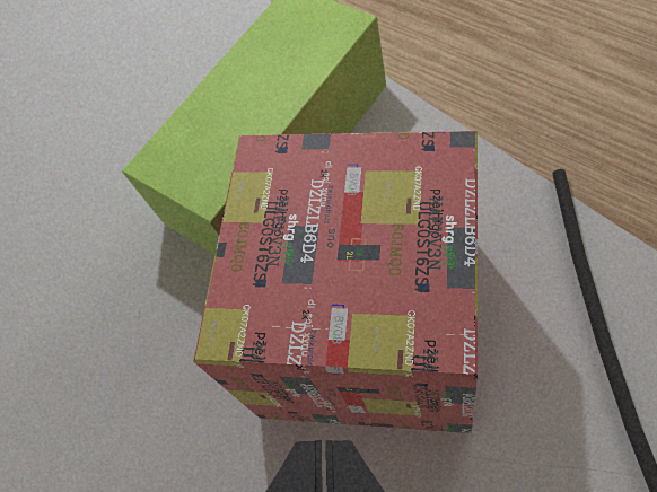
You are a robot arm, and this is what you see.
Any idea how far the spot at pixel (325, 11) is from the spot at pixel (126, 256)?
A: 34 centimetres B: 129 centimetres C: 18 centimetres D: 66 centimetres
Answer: C
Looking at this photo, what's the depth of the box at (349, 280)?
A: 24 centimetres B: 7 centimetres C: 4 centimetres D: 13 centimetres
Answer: A
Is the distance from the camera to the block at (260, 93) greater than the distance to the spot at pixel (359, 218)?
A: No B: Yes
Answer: B
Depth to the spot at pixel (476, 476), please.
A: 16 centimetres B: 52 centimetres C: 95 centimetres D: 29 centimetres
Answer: D
